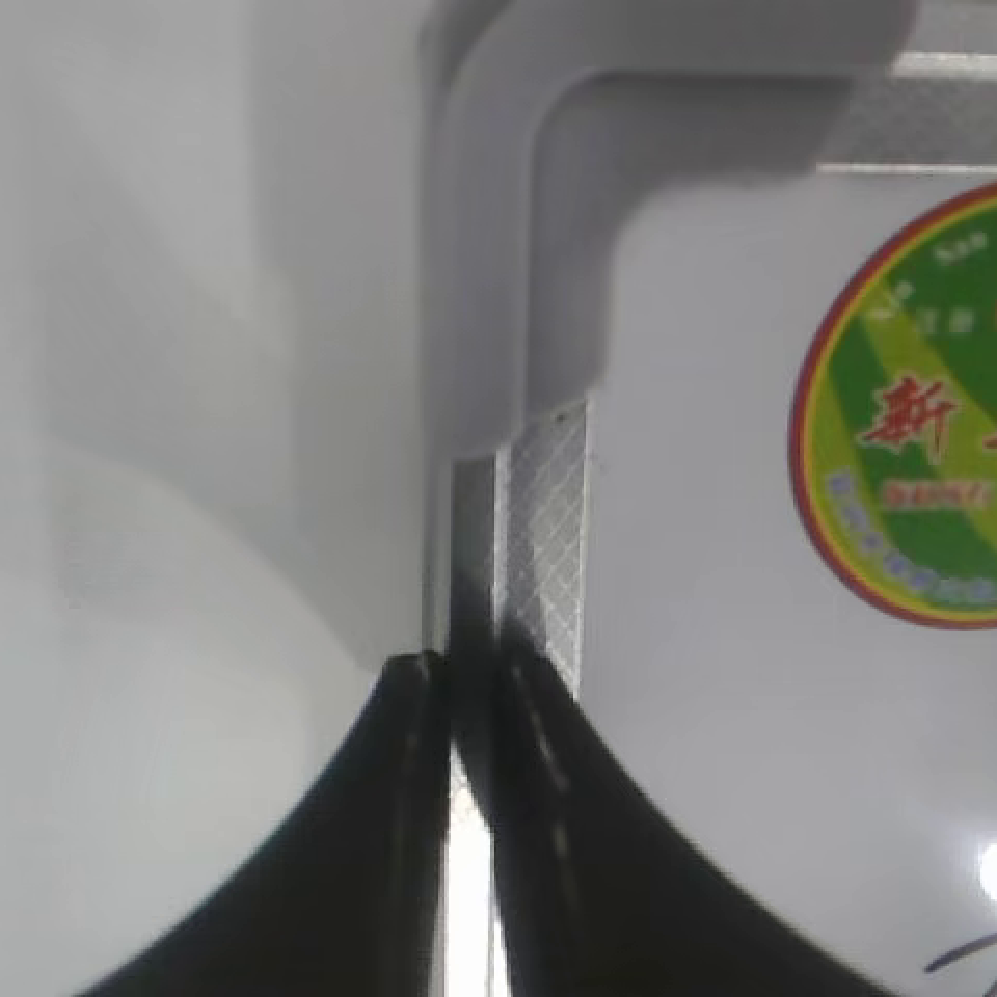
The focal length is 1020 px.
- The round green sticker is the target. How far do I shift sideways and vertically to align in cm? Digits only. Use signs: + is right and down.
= (+5.7, -3.9)
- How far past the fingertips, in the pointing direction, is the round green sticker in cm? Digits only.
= 1.7
